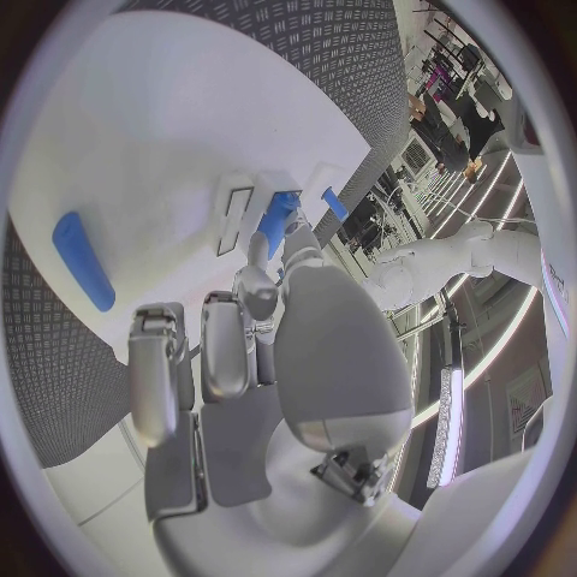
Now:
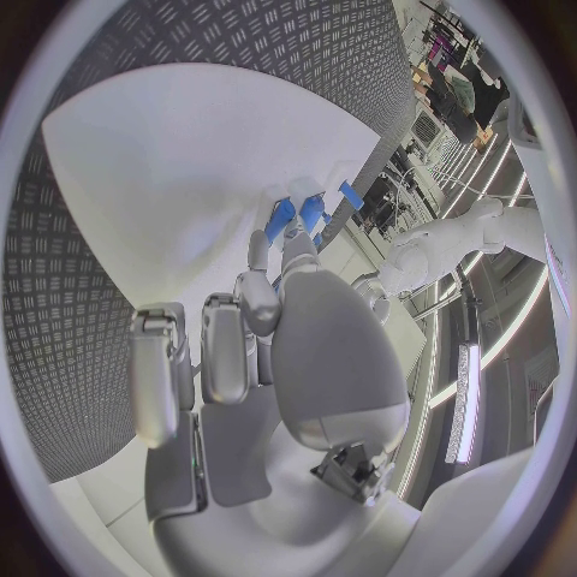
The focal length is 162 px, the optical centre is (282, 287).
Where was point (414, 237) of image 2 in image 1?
[399, 255]
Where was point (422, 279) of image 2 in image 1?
[406, 299]
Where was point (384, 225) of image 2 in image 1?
[369, 246]
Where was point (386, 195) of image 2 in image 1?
[373, 216]
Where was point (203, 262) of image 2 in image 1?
[150, 256]
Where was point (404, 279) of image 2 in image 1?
[387, 298]
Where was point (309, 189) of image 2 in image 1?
[284, 184]
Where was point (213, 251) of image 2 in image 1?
[161, 245]
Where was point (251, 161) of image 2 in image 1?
[207, 135]
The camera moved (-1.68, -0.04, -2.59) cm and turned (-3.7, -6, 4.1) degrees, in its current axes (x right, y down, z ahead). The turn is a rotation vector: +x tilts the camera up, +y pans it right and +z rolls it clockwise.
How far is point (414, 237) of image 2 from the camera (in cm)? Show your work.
Same point in image 1: (399, 255)
Lens distortion: too large to triangulate
Depth ~ 28.5 cm
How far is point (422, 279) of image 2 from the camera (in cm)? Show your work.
Same point in image 1: (406, 299)
Lens distortion: too large to triangulate
Depth ~ 27.3 cm
